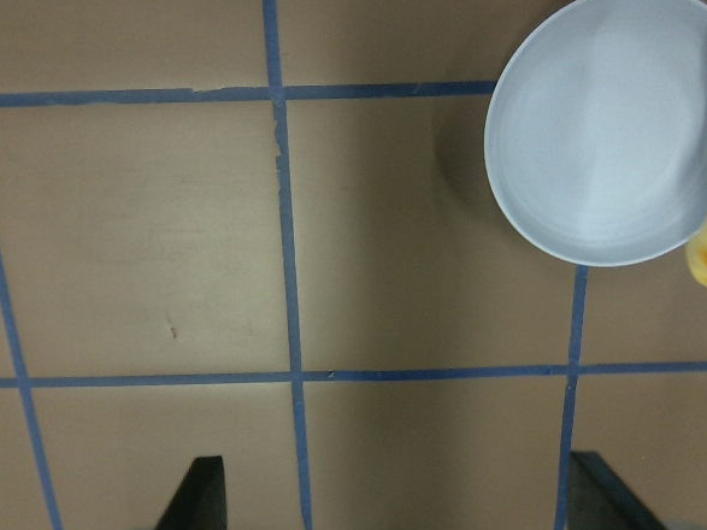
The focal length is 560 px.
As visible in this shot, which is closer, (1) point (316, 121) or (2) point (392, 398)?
(1) point (316, 121)

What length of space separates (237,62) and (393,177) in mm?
144

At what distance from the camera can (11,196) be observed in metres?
0.438

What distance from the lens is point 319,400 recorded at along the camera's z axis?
49.5 centimetres

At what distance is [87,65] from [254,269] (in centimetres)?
19.6

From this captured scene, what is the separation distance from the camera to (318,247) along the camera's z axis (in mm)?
454

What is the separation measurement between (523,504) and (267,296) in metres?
0.313

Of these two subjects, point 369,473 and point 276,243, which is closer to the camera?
point 276,243

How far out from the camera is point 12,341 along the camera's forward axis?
475 mm

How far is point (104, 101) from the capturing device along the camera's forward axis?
418 millimetres

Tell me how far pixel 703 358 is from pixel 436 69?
0.341m

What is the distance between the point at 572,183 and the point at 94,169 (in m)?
0.374

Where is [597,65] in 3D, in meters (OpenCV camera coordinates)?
(0.181, -0.148, 0.416)

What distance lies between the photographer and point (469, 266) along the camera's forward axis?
1.513 feet

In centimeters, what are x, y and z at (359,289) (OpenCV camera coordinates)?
(0.5, 2.1, 46.5)

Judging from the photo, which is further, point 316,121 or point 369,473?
point 369,473

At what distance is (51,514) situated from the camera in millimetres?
529

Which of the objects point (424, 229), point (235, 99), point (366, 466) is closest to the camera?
point (235, 99)

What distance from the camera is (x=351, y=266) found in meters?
0.459

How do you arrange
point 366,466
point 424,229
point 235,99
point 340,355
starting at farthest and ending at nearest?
point 366,466 → point 340,355 → point 424,229 → point 235,99

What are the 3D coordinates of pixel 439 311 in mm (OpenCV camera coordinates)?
(72, 39, 472)

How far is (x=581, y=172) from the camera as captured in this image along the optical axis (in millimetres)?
439

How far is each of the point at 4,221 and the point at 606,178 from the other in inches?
18.87
